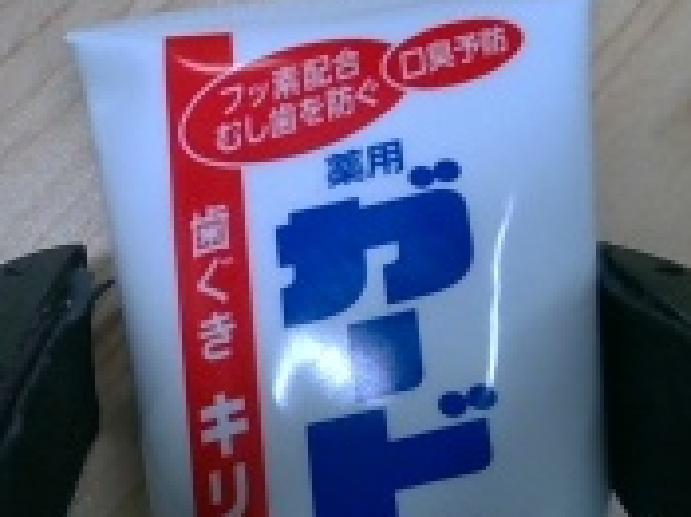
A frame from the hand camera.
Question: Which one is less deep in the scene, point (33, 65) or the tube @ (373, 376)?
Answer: the tube @ (373, 376)

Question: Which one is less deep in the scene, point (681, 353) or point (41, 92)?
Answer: point (681, 353)

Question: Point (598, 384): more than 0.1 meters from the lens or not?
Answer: nope

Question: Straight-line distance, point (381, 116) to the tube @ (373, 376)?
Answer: around 0.028 meters

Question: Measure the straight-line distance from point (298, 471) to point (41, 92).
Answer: around 0.059 meters

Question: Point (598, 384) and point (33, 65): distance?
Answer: around 0.076 meters

